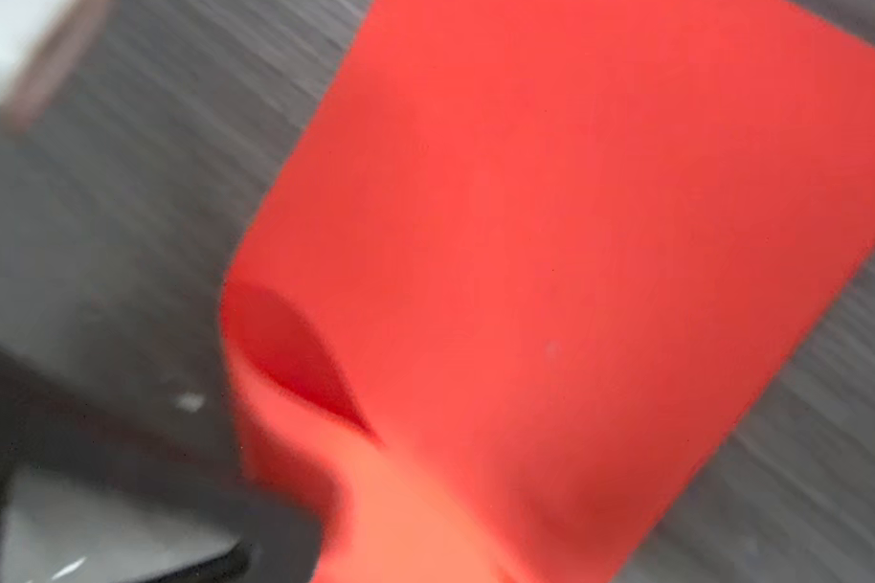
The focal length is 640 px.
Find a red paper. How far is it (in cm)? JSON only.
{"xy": [606, 166], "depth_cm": 11.9}
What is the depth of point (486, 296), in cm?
12.7
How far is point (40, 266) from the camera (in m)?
0.160
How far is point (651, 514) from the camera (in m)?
0.121
